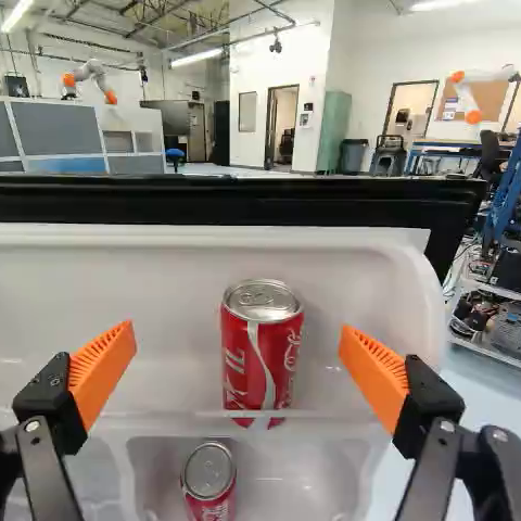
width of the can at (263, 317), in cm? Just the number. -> 5.0
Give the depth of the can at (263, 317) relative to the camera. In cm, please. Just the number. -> 15.7
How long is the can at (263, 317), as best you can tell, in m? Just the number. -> 0.090
